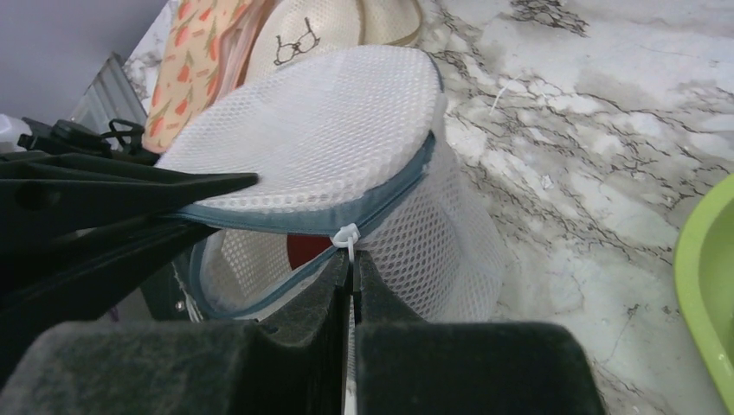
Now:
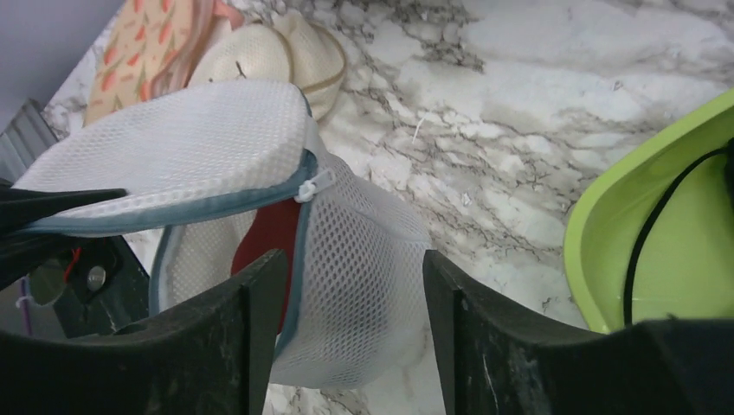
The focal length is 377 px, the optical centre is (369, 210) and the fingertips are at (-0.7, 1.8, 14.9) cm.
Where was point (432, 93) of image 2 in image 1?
[518, 59]
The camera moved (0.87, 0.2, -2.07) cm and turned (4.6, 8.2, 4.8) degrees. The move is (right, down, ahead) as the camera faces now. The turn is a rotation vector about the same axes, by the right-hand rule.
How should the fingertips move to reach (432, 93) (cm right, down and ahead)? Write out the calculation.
Same point in image 1: (518, 59)
Lens distortion: small, but the parallax is too slight for a reliable depth
Depth ≈ 34.4 cm
Right of the camera = (x - centre x) * depth / focal length = (432 - 369) * 34.4 / 377 = 5.7 cm
Down from the camera = (y - centre y) * depth / focal length = (93 - 210) * 34.4 / 377 = -10.7 cm
From the fingertips = (right, down, depth) - fingertips = (5.7, -10.7, 34.4) - (-0.7, 1.8, 14.9) = (6.4, -12.5, 19.5) cm
Is that point where the fingertips would close? no
